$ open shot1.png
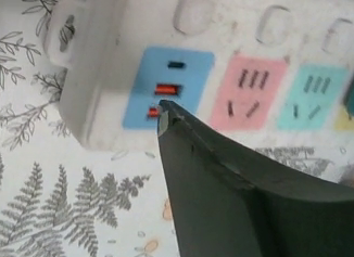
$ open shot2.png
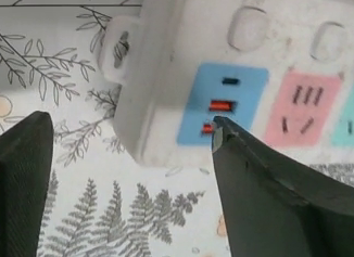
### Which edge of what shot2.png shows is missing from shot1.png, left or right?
left

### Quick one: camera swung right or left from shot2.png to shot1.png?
right

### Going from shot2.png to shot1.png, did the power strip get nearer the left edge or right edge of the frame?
left edge

